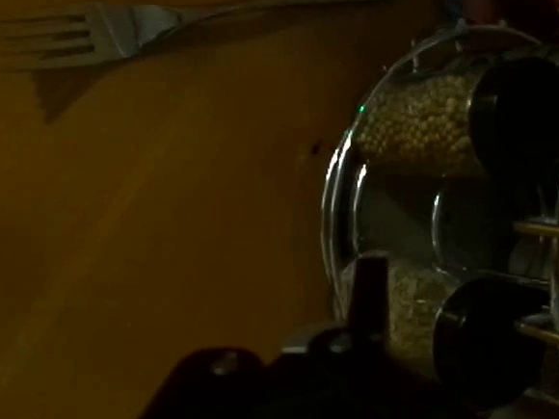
**At what distance from the camera does the fork at pixel (156, 26) appear?**
28.2 cm

**At what distance from the camera does point (76, 372) appear?**
28.3 cm

**At what distance from the camera does point (17, 262) appear?**
27.1 cm

**At what distance from the camera does point (106, 379) appear?**
28.8 cm

**At what distance from the camera does point (157, 146) appear?**
29.0 cm

**At what distance from the camera does point (465, 55) appear?**
34.5 cm

